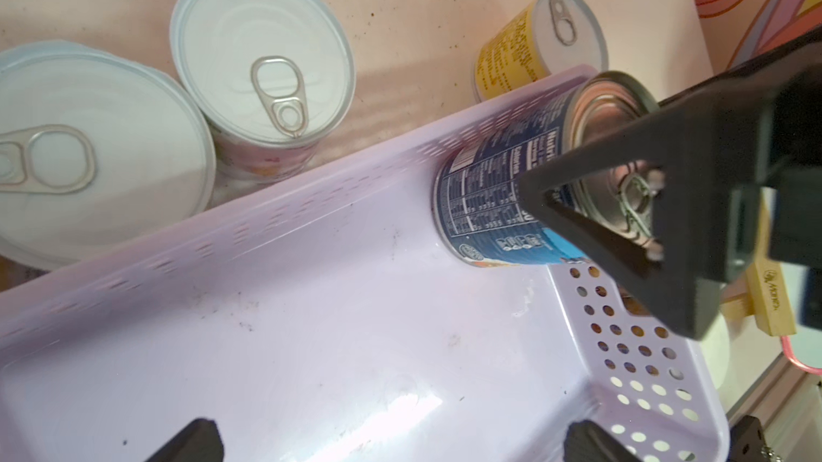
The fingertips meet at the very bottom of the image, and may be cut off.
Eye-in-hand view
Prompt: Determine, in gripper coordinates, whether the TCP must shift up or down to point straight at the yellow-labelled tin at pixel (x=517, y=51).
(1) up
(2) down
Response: (1)

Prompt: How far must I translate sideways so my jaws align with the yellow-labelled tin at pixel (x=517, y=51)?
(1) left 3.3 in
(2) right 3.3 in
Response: (2)

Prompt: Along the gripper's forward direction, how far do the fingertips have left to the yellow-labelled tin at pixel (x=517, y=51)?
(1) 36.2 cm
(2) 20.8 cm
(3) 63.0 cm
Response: (2)

